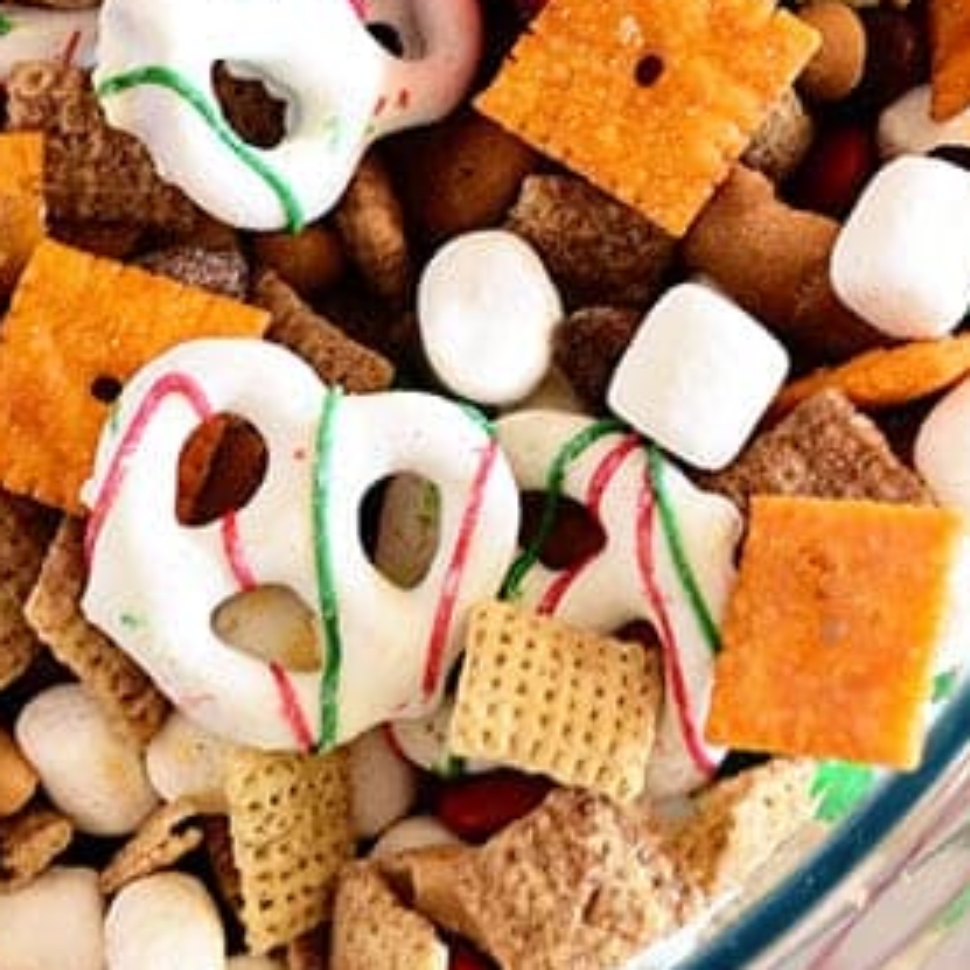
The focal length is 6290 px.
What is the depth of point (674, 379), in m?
0.589
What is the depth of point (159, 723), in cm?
59.9
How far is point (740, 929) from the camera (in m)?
0.595
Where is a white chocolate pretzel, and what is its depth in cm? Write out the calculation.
Position in the image: (295, 544)
Opposite edges: (89, 502), (499, 579)
Span in pixels = sqrt((499 - 89)^2 + (579 - 502)^2) = 417 px
Real span ≈ 3.9 cm
Depth = focal length * real span / span in pixels = 6290 * 3.9 / 417 = 58.8 cm
